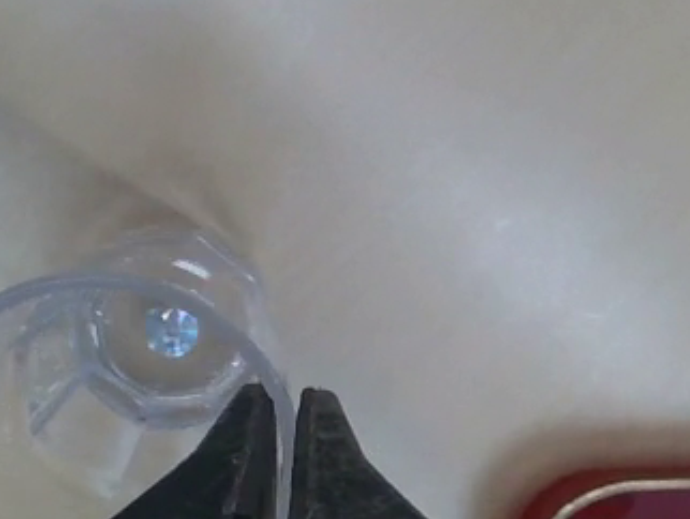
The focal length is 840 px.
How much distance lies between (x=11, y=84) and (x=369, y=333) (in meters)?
0.104

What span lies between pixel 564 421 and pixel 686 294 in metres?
0.049

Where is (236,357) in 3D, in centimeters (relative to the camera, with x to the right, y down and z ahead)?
(-2.7, 2.4, 20.4)

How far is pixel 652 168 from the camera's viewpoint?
22.3cm

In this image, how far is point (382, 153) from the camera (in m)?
0.207

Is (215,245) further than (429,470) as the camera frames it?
No

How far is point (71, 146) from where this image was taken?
191 mm

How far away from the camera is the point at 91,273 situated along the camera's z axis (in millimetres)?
195

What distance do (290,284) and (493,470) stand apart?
8.2 centimetres

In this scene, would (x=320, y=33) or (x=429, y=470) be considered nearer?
(x=320, y=33)

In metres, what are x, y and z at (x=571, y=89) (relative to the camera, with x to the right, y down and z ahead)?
(0.056, -0.042, 0.213)

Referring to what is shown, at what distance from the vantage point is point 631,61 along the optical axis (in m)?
0.214

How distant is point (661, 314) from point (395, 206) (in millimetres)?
84

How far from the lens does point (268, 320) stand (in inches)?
8.31

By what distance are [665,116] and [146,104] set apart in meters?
0.131

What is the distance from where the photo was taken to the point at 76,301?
195mm

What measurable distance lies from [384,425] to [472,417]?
0.082ft

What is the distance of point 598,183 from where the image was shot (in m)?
0.221

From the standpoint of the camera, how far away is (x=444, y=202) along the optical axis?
21.3cm

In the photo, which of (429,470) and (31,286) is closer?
(31,286)

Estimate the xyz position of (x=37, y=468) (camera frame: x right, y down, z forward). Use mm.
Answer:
(-76, 52, 203)
